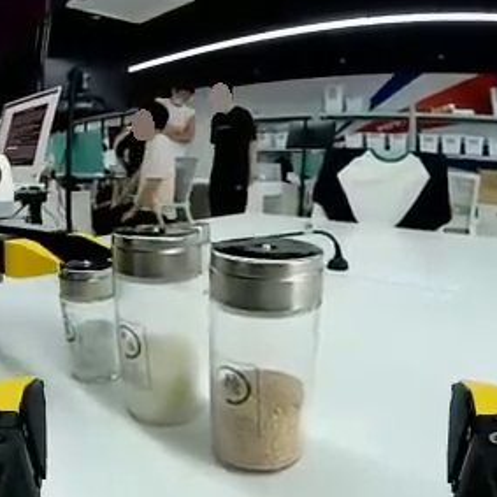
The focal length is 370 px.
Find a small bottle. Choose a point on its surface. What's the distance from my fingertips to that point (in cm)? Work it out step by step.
Where the fingertips would meet: at (277, 370), depth ~ 12.8 cm
Small bottle: at (264, 288), depth ~ 15.0 cm
Ahead = object depth - fingertip depth = 15.0 - 12.8 = 2.2 cm
Right of the fingertips ~ -0.4 cm
Down from the fingertips ~ -2.7 cm
Distance = sqrt(ahead**2 + right**2 + down**2) = sqrt(2.2**2 + (-0.4)**2 + (-2.7)**2) = 3.5 cm
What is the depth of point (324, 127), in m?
3.94
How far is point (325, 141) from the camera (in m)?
3.91
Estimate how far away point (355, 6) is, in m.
3.33
